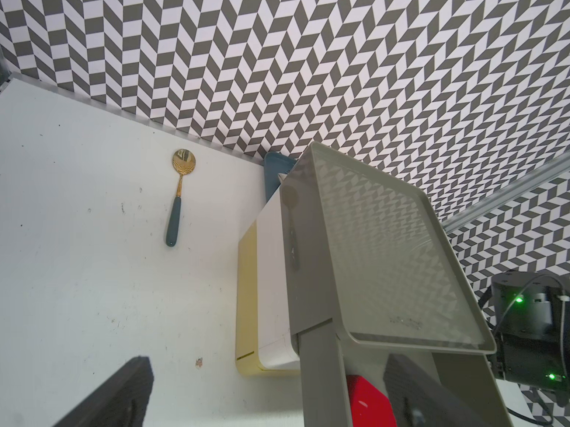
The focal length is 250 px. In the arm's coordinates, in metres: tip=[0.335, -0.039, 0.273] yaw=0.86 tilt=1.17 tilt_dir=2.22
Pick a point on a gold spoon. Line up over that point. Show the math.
Gold spoon: pixel (177, 199)
Going straight down, the gripper lands at: (157, 400)
Gap right in the picture ≈ -0.029 m (measured parallel to the ground, though from here the point appears right of the landing spot)
Gap up in the picture ≈ 0.262 m
Picture right, in the arm's axes = (cos(yaw), sin(yaw)) = (cos(0.86), sin(0.86)) = (0.652, 0.758)
Picture up, in the arm's axes = (-sin(yaw), cos(yaw)) = (-0.758, 0.652)
Move = gap right * picture right + gap up * picture up = -0.029 * (0.652, 0.758) + 0.262 * (-0.758, 0.652) = (-0.218, 0.149) m
New position = tip + move = (0.335, -0.039) + (-0.218, 0.149) = (0.117, 0.110) m
Distance to move = sqrt((-0.218)^2 + 0.149^2) = 0.264 m
Lined up to begin with (within 0.02 m)? 0.264 >= 0.02, so no
